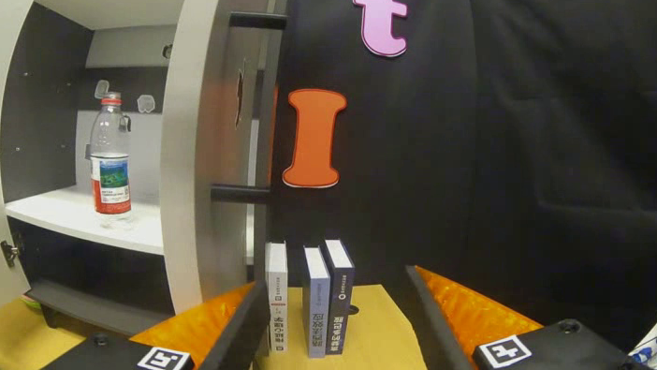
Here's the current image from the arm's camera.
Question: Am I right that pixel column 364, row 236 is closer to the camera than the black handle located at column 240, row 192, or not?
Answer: no

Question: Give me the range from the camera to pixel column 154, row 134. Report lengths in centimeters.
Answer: around 57.6 cm

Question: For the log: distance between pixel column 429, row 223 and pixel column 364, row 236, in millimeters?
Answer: around 220 mm

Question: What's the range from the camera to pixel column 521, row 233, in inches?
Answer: around 29.9 in

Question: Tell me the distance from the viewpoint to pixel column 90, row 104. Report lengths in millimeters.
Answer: around 517 mm

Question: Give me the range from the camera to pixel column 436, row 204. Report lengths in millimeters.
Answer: around 929 mm

